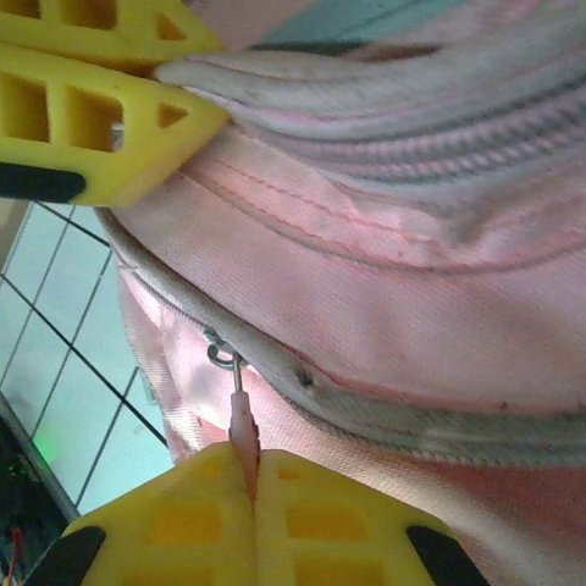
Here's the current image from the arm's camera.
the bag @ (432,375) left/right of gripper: right
